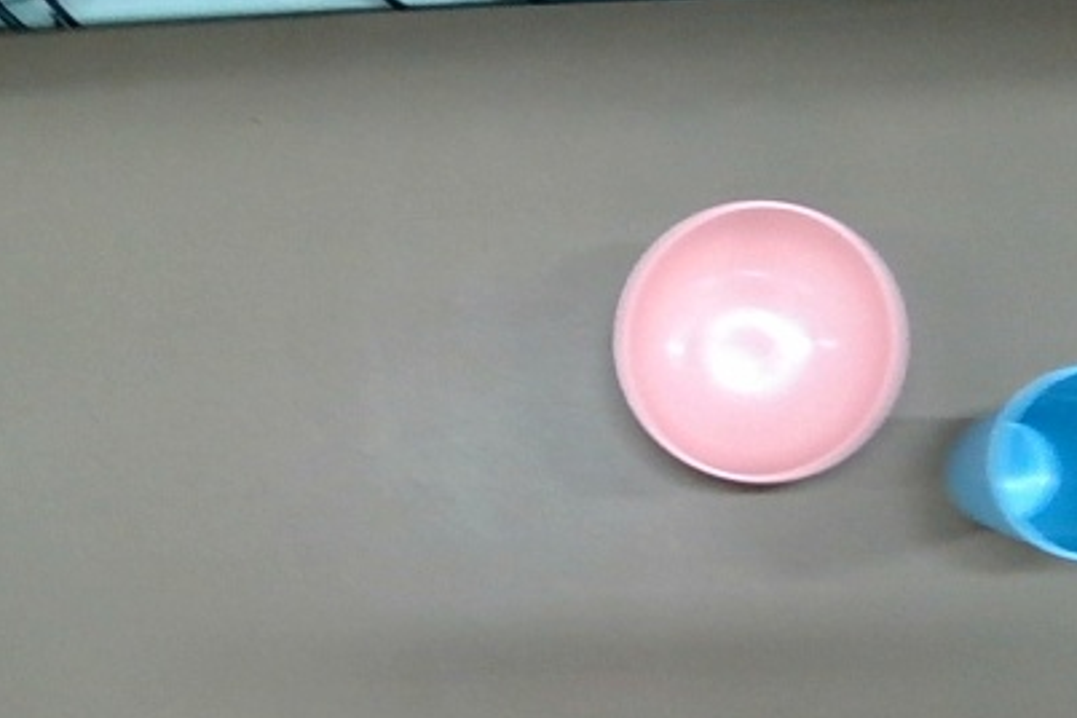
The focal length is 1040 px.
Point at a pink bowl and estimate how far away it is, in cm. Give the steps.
Pixel: (762, 328)
Endpoints: (614, 341), (906, 341)
Size in pixels = 906 - 614 = 292 px
Real size ≈ 14.1 cm
Depth = focal length · real size / size in pixels = 1040 · 14.1 / 292 = 50.2 cm
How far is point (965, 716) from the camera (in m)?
0.544
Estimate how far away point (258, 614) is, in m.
0.576
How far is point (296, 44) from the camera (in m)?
0.576
